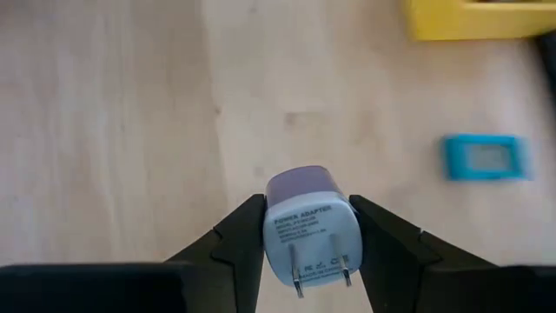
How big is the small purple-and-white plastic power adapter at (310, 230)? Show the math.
Actual size ≈ 4.0 cm
Edge pixels: (295, 169), (323, 284)
Size in pixels = √((323 - 295)² + (284 - 169)²) = 118 px
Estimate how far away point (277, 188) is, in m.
0.10
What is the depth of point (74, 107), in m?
0.17
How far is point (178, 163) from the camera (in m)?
0.18
